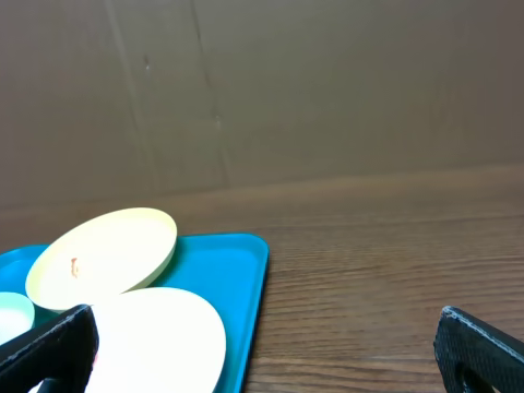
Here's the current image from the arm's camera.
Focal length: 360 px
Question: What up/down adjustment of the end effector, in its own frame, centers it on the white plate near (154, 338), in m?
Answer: 0.194 m down

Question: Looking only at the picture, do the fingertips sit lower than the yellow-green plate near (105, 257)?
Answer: yes

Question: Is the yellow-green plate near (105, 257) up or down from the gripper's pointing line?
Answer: down

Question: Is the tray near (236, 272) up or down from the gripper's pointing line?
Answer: down

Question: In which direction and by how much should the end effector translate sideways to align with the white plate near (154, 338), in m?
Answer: 0.106 m left

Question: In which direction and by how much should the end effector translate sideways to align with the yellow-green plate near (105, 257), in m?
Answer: 0.214 m left

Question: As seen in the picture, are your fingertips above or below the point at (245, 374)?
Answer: above

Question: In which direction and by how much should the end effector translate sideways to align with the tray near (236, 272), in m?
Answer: 0.035 m left

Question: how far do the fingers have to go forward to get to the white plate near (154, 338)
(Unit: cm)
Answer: 17.7 cm

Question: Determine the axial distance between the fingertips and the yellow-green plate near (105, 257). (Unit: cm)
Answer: 32.1 cm

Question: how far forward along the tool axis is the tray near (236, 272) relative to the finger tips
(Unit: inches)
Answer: 10.6 in

